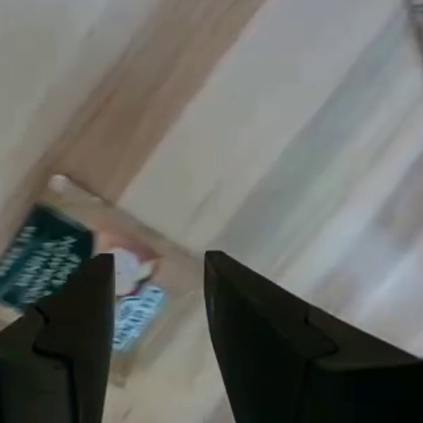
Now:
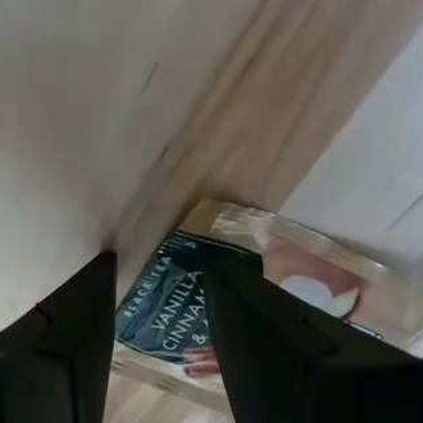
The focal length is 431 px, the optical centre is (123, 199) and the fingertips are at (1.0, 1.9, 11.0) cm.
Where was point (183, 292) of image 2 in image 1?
[42, 258]
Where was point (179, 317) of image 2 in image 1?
[37, 277]
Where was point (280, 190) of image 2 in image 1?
[117, 185]
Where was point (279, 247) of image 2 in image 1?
[105, 226]
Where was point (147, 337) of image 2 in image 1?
[11, 293]
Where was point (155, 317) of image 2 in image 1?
[19, 276]
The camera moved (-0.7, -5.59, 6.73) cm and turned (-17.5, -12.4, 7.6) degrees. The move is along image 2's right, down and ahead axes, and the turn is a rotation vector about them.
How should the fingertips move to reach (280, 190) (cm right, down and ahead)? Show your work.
In image 1: (117, 185)
Lens distortion: small
With the camera's turn undone = (117, 185) rotated by (17.5, 12.4, -7.6) degrees = (203, 40)
Parallax in y = 40 - 190 = -150 px
Pixels from centre = 40 - 199 = -159 px
Depth = (focal length * move down - pixels from centre * move ahead) / parallax = (431 * (-5.59) - (-159) * 6.73) / (-150) = (-2409.29 - (-1070.07)) / (-150) = -1339.22 / (-150) = 8.9 cm
Right of the camera = (x - centre x) * depth / focal length = (280 - 123) * 8.9 / 431 = 3.2 cm
Down from the camera = (y - centre y) * depth / focal length = (190 - 199) * 8.9 / 431 = -0.2 cm
Offset = (right, down, depth) - fingertips = (3.2, -0.2, 8.9) - (1.0, 1.9, 11.0) = (2.2, -2.1, -2.1) cm
Between the fingers? no
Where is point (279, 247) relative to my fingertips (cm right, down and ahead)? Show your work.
In image 1: (105, 226)
Lens distortion: small
With the camera's turn undone = (105, 226) rotated by (17.5, 12.4, -7.6) degrees = (195, 87)
Parallax in y = 87 - 247 = -160 px
Pixels from centre = 87 - 199 = -112 px
Depth = (focal length * move down - pixels from centre * move ahead) / parallax = (431 * (-5.59) - (-112) * 6.73) / (-160) = (-2409.29 - (-753.76)) / (-160) = -1655.53 / (-160) = 10.3 cm
Right of the camera = (x - centre x) * depth / focal length = (279 - 123) * 10.3 / 431 = 3.7 cm
Down from the camera = (y - centre y) * depth / focal length = (247 - 199) * 10.3 / 431 = 1.1 cm
Offset = (right, down, depth) - fingertips = (3.7, 1.1, 10.3) - (1.0, 1.9, 11.0) = (2.7, -0.8, -0.7) cm
Between the fingers? maybe
